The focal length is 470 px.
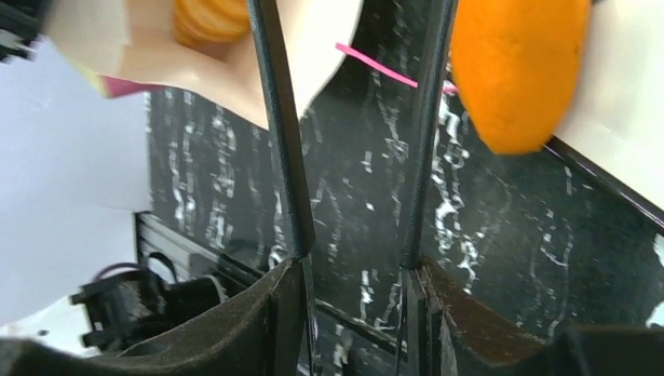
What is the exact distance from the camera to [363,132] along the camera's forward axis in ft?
1.190

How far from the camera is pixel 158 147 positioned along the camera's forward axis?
2.373 ft

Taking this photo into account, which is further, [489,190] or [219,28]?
[219,28]

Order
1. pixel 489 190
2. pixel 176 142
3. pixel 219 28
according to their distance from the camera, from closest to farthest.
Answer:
1. pixel 489 190
2. pixel 219 28
3. pixel 176 142

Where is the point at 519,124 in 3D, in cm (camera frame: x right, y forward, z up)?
(8.6, 20.8, 2.9)

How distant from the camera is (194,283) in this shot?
548 millimetres

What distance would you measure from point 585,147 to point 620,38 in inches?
2.08

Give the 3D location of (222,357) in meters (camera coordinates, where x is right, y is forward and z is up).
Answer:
(-0.016, 0.069, -0.024)

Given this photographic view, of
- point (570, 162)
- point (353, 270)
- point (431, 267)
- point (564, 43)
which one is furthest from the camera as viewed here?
point (353, 270)

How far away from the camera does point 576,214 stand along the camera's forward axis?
23.4 cm

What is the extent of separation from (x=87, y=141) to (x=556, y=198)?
700 millimetres

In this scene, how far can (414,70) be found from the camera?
31.8 cm

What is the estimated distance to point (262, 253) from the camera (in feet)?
1.634

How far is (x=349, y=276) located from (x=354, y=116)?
0.130 meters

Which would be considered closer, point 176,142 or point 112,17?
point 112,17

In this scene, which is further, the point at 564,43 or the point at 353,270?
the point at 353,270

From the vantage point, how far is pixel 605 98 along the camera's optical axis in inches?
8.50

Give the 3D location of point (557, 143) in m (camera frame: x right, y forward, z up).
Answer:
(0.114, 0.226, 0.023)

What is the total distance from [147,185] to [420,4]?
59.1cm

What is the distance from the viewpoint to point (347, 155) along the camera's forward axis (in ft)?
1.242

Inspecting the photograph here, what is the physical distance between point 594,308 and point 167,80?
0.288m

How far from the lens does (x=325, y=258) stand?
41.1cm
